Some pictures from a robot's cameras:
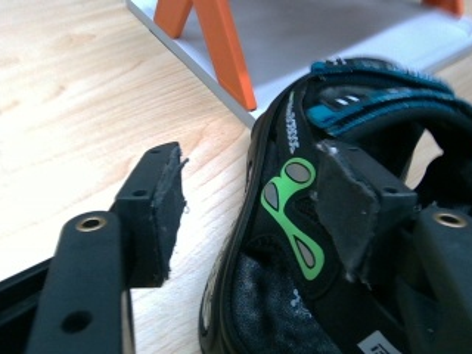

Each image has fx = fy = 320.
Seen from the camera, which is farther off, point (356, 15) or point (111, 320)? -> point (356, 15)
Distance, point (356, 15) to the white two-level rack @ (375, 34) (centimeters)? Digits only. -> 3.6
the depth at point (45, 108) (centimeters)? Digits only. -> 22.5
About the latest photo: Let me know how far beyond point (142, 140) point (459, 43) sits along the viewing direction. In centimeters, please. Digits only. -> 6.5
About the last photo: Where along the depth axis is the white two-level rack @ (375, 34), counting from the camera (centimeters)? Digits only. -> 28.1
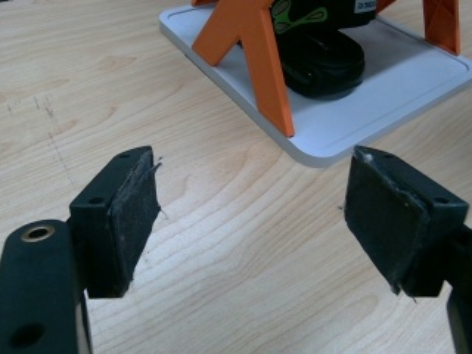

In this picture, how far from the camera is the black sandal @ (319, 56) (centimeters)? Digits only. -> 27.1
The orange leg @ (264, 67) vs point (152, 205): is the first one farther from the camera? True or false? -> True.
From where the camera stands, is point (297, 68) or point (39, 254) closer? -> point (39, 254)
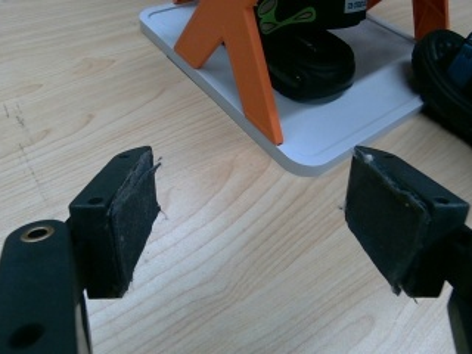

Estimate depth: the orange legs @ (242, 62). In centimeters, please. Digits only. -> 21.8
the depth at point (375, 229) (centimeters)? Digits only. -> 9.3
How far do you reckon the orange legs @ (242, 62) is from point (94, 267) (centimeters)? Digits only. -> 17.7
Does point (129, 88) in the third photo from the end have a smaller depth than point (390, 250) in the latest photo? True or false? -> False.
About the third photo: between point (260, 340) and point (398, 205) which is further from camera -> point (260, 340)
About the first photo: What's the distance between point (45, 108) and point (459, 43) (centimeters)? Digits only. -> 33.6
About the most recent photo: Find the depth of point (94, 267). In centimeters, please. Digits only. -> 7.6
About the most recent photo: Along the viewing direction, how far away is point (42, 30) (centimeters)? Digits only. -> 31.9
